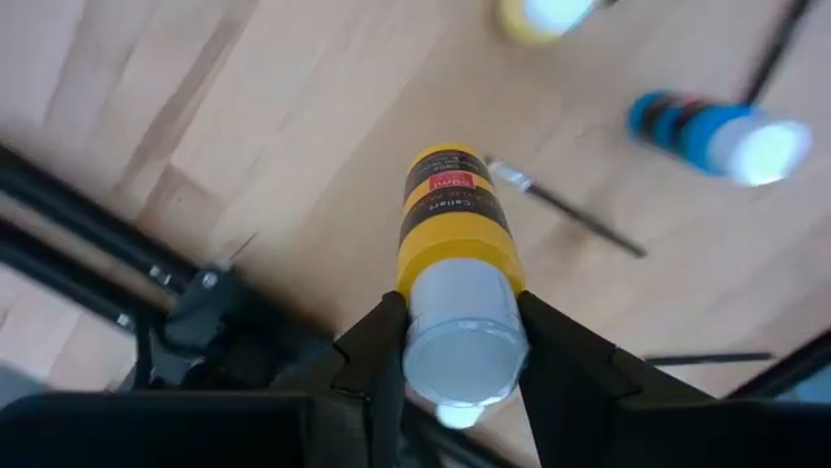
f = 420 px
Q1. How far should the small paint bottle at pixel (743, 144) move left/right, up/down and forward/back, in the camera's frame, to reach where the yellow paint bottle at pixel (460, 281) is?
A1. left 128 mm / down 49 mm / back 82 mm

Q2. In this gripper camera view, is the small paint bottle at pixel (743, 144) too wide to fit between fingers that open to 80 mm?
A2. nope

